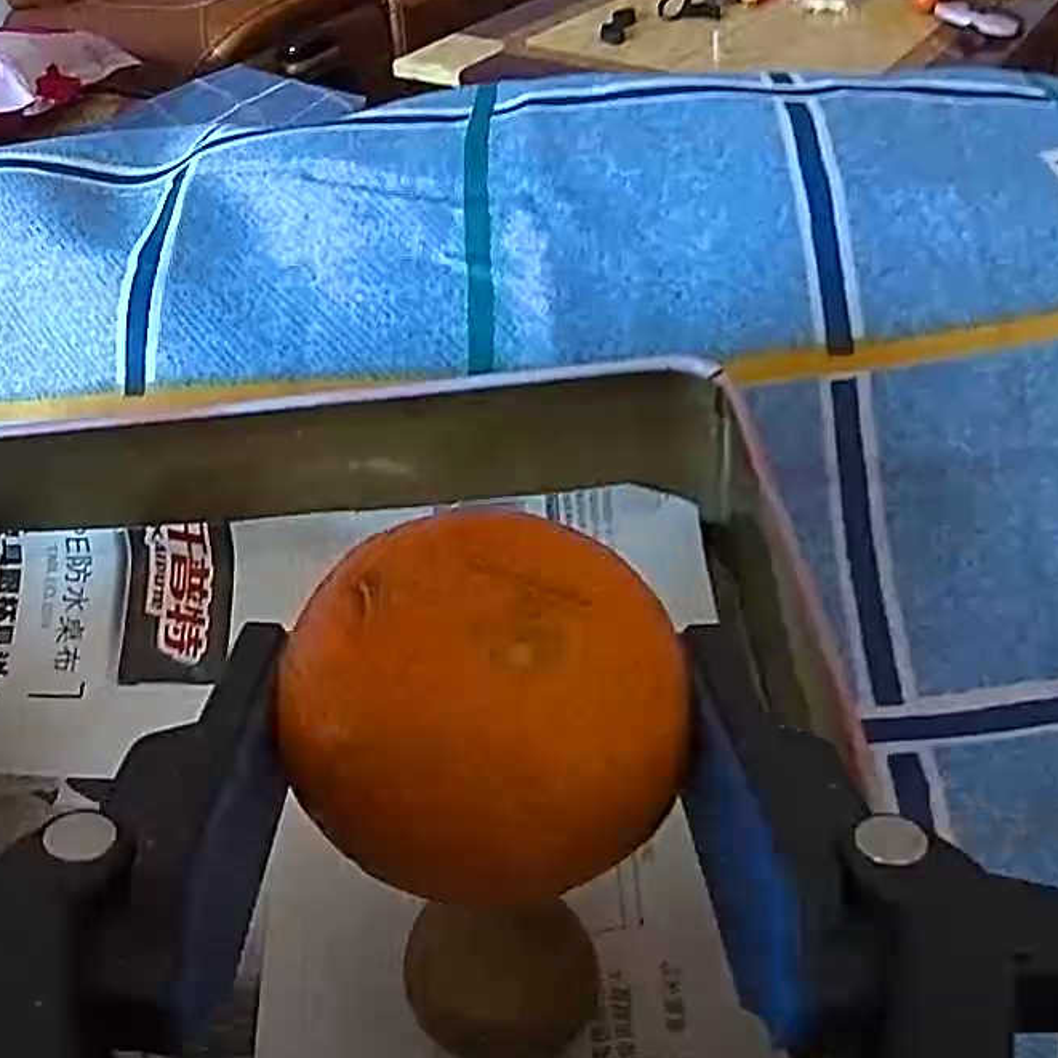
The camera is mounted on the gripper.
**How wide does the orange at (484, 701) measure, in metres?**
0.043

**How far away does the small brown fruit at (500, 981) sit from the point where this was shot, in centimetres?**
11.2

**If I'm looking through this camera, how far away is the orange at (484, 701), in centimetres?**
9.1

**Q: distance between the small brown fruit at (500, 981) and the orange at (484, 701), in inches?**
2.0

